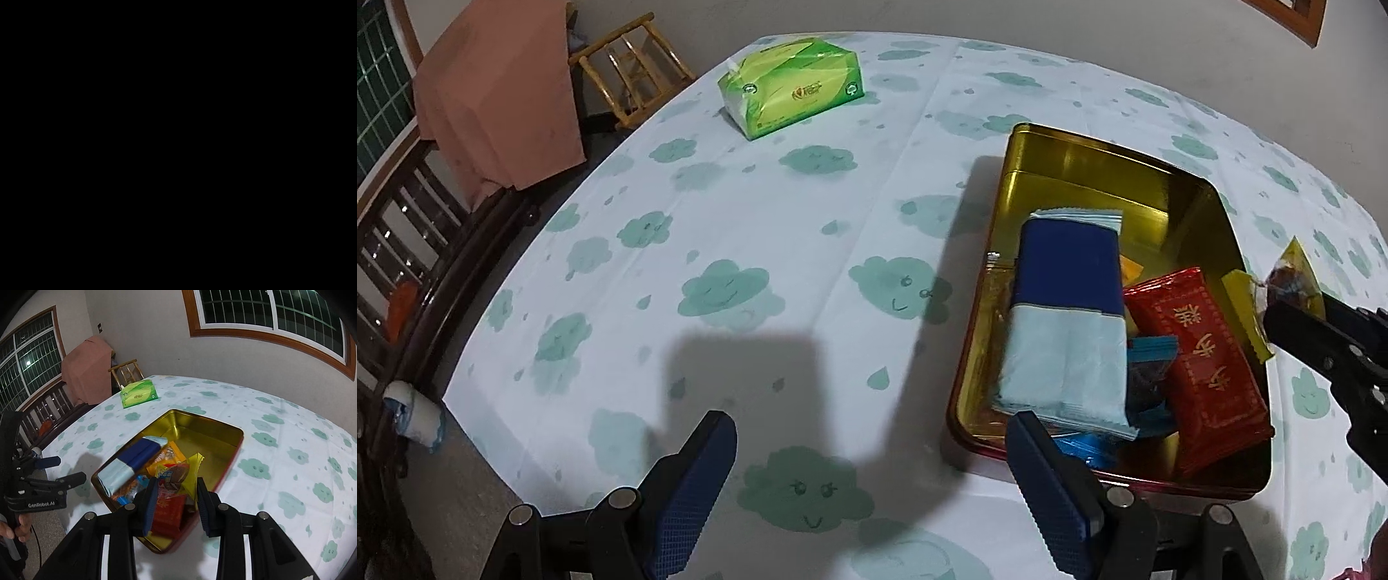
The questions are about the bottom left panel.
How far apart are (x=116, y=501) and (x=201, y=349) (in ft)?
4.33

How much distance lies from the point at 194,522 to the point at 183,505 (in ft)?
0.10

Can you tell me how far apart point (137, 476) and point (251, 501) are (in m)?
0.19

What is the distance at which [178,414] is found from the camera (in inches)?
12.05

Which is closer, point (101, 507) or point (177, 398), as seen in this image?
point (101, 507)

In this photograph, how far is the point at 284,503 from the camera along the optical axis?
0.16 metres

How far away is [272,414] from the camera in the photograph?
32.3 cm

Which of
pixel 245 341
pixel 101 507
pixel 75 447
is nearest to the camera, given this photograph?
pixel 101 507

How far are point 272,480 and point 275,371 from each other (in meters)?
1.03

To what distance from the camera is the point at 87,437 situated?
386mm

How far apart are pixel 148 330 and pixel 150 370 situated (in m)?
0.56

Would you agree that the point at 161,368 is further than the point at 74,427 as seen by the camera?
Yes

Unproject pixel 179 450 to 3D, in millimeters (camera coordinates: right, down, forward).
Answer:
(7, 12, 261)

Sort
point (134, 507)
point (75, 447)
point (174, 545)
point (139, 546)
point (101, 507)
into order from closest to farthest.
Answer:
point (134, 507), point (174, 545), point (139, 546), point (101, 507), point (75, 447)

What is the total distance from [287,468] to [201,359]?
124.1 cm

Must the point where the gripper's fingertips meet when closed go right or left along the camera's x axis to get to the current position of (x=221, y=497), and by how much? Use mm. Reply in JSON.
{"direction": "right", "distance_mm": 71}

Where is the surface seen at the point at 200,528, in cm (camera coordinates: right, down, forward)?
(3.5, 12.1, 16.8)

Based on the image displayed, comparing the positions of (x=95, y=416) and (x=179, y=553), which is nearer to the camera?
(x=179, y=553)

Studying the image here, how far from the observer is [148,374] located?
64.72 inches

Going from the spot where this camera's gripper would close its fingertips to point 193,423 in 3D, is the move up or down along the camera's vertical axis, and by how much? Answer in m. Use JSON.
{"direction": "up", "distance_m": 0.082}

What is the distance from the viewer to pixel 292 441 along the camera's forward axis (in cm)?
24.3

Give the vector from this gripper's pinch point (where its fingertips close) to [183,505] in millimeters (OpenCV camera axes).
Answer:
(7, 35, 21)

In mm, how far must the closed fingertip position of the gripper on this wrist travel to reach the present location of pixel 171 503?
41

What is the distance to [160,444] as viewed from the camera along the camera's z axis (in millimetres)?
219

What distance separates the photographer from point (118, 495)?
0.20m

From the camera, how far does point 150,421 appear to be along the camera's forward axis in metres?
0.38

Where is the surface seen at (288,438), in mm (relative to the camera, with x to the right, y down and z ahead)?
(274, -14, 250)
